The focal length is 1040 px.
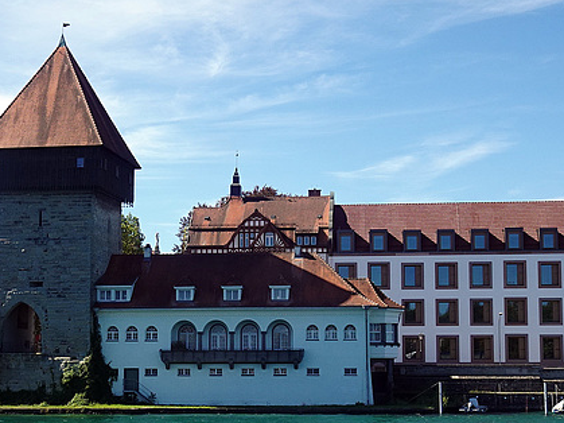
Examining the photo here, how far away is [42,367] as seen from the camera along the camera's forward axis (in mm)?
59109

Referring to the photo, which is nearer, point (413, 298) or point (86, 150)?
point (86, 150)

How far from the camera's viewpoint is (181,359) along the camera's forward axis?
58238 millimetres

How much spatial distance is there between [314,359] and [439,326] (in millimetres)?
16979

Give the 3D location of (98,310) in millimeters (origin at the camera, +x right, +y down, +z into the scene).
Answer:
(-10576, 5717, 59775)

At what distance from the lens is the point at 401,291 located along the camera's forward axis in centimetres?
7319

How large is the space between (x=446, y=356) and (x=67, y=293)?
27185 mm

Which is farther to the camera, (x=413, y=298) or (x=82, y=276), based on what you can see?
(x=413, y=298)

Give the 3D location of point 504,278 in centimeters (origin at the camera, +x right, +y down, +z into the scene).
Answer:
(1525, 459, 7240)

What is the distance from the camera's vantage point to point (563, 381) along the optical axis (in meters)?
58.0

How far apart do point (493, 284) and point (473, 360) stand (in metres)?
5.37

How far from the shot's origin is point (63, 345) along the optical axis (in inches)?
2330

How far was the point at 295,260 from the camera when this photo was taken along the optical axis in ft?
202

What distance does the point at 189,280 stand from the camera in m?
60.6

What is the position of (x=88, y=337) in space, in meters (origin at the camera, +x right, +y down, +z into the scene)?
(-11.06, 7.19, 59.01)

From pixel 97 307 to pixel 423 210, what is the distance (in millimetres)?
27334

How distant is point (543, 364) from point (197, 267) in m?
25.1

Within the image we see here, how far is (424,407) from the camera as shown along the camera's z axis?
55.9 m

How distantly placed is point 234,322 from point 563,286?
25.2 metres

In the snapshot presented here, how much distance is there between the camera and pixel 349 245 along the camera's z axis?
75.1 meters

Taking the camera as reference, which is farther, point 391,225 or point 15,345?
point 391,225
